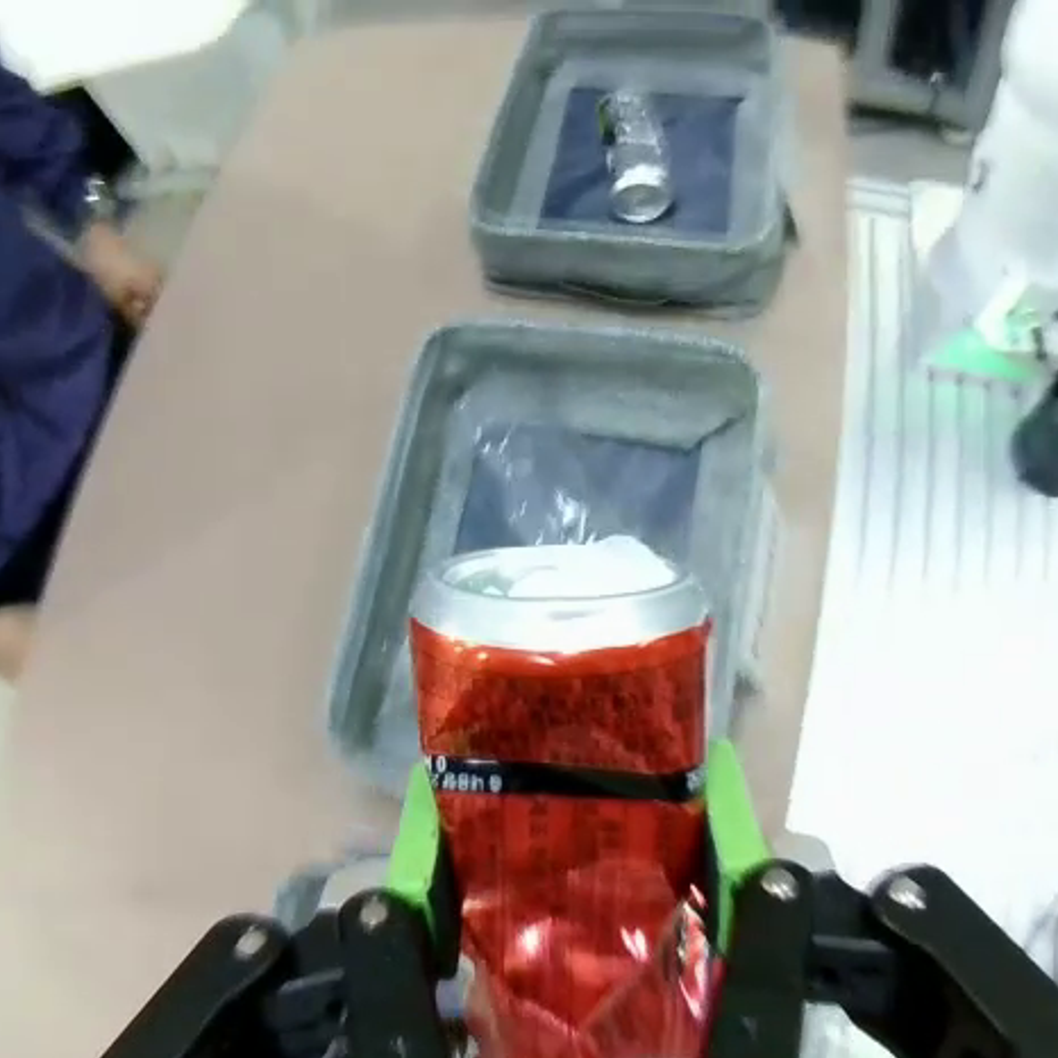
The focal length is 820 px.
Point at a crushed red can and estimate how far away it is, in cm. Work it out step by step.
Location: (561, 702)
Edge pixels: (439, 808), (702, 808)
Size in the image = 702 − 439 = 263 px
Physical size ≈ 4.2 cm
Distance = focal length × physical size ÷ size in the image = 820 × 4.2 ÷ 263 = 13.1 cm
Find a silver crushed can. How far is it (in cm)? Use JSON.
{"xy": [639, 160], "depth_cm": 59.9}
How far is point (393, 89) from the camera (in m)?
0.73
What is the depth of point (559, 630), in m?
0.12
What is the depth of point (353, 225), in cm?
68.0
